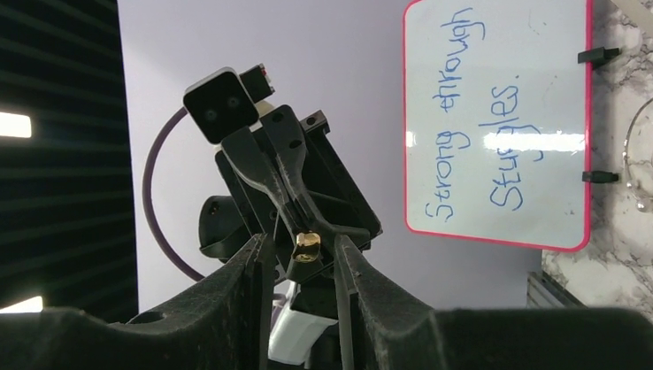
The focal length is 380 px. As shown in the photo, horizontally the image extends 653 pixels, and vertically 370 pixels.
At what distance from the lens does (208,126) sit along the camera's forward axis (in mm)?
270

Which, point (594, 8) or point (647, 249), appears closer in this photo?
point (647, 249)

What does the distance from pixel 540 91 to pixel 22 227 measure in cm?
297.0

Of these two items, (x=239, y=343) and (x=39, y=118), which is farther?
(x=39, y=118)

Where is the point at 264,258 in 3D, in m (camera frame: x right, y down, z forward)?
(-0.019, 0.022, 0.117)

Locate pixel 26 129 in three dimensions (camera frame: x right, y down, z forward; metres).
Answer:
(-1.959, -0.360, 2.434)

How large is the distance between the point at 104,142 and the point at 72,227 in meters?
0.67

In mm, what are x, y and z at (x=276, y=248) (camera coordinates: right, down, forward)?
(-29, 36, 218)

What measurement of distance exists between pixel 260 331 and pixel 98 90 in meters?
3.33

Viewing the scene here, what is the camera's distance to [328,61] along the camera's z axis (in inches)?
32.57

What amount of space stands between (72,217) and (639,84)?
314.9 cm

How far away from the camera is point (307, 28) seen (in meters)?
0.83

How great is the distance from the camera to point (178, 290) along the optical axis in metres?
0.90

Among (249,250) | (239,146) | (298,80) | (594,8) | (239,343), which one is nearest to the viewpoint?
(239,343)

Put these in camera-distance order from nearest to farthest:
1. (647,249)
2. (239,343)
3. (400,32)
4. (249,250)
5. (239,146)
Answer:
(239,343) → (249,250) → (239,146) → (647,249) → (400,32)

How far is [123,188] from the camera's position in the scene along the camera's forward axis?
304.7cm

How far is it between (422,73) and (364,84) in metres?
0.16

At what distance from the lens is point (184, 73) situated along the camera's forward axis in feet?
2.93

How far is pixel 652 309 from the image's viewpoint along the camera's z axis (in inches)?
16.07

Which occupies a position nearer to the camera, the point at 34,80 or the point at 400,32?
the point at 400,32

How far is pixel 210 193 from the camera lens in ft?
2.85

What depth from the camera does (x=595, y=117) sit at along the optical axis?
524 mm

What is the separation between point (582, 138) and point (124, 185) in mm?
3219
